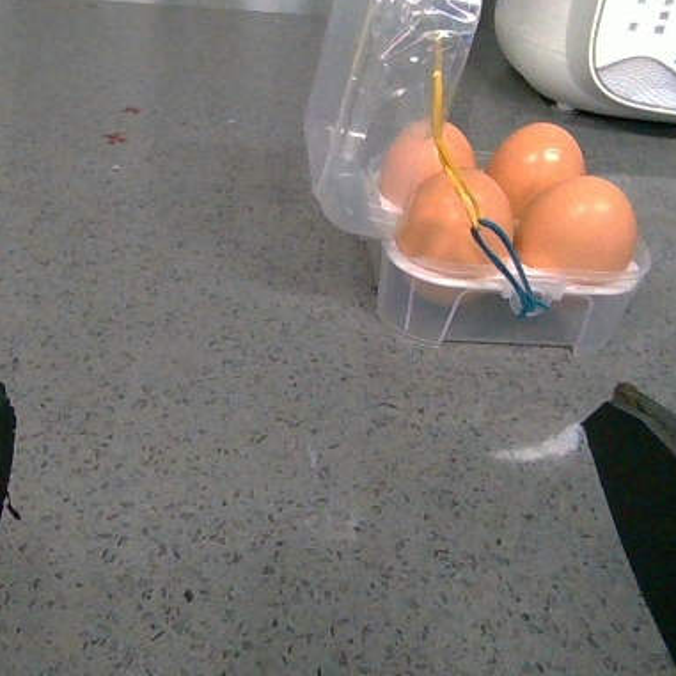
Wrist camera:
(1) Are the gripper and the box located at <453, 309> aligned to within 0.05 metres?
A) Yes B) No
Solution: B
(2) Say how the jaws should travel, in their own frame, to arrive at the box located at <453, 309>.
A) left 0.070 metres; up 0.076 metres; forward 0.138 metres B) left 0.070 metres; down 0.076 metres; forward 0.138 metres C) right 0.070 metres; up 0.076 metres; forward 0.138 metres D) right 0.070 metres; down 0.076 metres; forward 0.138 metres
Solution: D
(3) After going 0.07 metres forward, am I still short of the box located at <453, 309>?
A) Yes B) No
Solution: A
